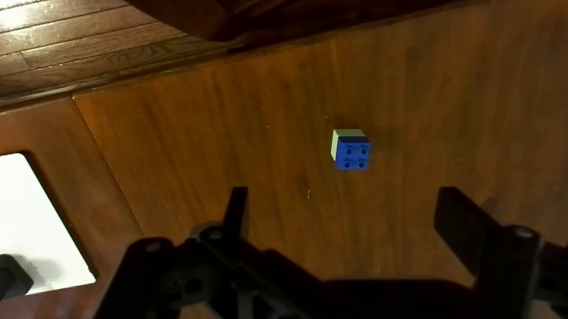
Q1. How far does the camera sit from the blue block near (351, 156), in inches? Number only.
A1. 15.1

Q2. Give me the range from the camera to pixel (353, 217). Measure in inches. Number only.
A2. 18.9

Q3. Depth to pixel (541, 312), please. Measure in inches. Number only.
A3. 24.6

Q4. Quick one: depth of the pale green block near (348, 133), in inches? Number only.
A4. 15.7

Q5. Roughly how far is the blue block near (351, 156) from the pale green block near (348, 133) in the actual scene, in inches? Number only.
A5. 1.2

